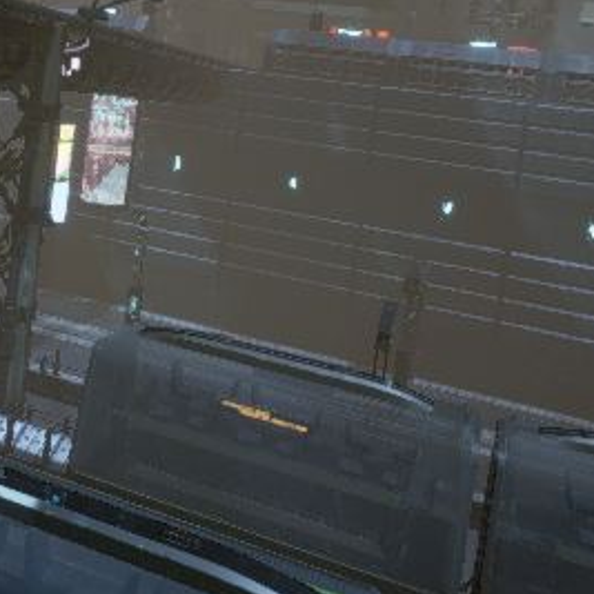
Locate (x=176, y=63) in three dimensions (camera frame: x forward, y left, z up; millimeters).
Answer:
(25421, 4564, 8849)

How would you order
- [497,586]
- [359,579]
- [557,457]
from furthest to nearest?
[557,457] → [497,586] → [359,579]

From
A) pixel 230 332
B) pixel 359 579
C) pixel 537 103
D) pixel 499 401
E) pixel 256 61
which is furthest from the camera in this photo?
pixel 256 61

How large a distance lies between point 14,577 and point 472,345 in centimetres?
1958

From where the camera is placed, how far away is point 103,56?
69.5ft

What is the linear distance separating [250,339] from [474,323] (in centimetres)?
969

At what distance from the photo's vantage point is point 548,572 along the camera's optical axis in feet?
53.9

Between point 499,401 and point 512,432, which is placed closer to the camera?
point 512,432

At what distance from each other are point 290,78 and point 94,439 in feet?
62.7

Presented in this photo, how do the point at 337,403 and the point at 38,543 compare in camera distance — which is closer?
the point at 38,543

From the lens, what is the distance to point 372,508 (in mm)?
17144

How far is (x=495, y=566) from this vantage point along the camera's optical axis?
16687 mm

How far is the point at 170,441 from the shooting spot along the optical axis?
17.7m

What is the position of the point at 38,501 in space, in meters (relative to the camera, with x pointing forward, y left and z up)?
(9.38, 3.24, -2.42)

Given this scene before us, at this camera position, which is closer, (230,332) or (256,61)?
(230,332)

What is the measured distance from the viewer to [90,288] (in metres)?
35.2

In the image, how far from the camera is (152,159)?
32946mm

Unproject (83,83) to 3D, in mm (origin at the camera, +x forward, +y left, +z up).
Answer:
(20579, 6598, 6568)

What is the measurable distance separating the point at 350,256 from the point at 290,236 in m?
2.77

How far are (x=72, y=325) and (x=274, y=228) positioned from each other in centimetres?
974

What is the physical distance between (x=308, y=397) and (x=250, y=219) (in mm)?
8572

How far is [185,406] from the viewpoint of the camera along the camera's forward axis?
17.2 meters

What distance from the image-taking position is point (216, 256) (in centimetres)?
3289
